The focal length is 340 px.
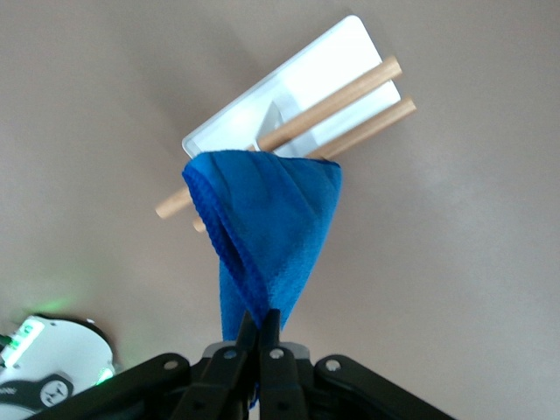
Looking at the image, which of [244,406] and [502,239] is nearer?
[244,406]

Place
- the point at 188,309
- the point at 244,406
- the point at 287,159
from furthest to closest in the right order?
the point at 188,309, the point at 287,159, the point at 244,406

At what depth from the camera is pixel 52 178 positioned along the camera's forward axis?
453 millimetres

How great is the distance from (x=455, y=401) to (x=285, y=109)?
65.3cm

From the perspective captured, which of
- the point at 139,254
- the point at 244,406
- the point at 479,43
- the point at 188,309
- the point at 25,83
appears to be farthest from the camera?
the point at 188,309

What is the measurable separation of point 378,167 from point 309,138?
0.10 metres

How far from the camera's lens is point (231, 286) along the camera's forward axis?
0.15 metres

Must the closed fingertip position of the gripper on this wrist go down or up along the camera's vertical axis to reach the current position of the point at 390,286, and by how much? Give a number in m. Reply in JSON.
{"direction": "down", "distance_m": 0.049}

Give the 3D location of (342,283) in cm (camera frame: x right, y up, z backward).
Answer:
(9.2, -10.6, -52.1)

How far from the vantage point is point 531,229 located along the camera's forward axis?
1.489 feet

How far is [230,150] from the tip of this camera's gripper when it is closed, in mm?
97

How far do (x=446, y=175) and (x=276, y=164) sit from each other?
0.31m

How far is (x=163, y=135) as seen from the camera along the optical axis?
414 mm

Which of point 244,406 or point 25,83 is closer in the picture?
point 244,406

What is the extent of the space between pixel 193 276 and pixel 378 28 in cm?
41.6

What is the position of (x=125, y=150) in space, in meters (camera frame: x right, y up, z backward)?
(-0.199, 0.081, -0.427)

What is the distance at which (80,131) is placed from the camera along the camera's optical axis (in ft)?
1.37

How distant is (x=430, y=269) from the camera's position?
497 millimetres

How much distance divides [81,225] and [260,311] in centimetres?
44.9

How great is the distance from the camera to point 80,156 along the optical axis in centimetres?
43.4

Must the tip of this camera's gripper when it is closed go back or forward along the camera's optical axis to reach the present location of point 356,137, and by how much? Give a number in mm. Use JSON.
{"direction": "forward", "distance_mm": 131}

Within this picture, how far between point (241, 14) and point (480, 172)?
0.33 m

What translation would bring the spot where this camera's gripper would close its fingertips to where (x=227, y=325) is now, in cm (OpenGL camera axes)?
(-1.5, 1.1, 0.9)

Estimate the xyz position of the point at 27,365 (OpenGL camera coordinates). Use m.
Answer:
(-0.407, -0.242, -0.537)

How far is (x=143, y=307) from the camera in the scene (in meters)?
0.57

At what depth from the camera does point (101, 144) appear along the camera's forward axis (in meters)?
0.42

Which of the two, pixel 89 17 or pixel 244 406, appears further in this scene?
pixel 89 17
